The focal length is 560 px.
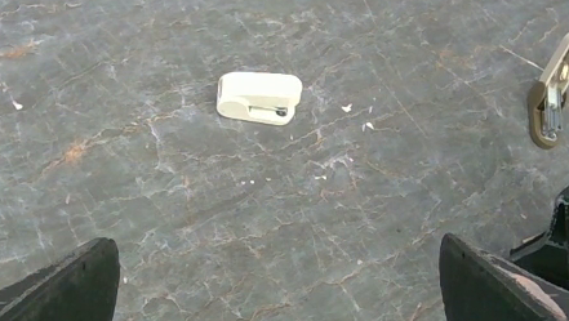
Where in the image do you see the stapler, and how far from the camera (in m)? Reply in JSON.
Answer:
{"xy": [258, 98], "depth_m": 0.444}

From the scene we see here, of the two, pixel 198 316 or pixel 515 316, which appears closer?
pixel 515 316

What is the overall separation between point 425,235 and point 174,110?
227mm

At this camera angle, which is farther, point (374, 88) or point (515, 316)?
point (374, 88)

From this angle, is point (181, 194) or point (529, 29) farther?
point (529, 29)

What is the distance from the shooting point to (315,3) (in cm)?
54.7

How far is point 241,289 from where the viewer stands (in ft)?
1.296

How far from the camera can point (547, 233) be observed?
14.16 inches

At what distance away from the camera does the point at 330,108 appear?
491 mm

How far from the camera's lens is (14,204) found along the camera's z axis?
38.1 cm

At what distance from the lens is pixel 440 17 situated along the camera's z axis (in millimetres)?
586

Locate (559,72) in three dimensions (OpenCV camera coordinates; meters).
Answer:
(0.267, -0.085, 0.543)

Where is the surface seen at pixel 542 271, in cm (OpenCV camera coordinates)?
(17.6, 7.6, 37.6)

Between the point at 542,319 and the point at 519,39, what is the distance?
577mm

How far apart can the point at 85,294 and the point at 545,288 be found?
9.4cm

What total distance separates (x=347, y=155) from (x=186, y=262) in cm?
16.5

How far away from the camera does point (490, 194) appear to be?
0.494m

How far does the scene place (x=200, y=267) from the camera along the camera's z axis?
0.394m
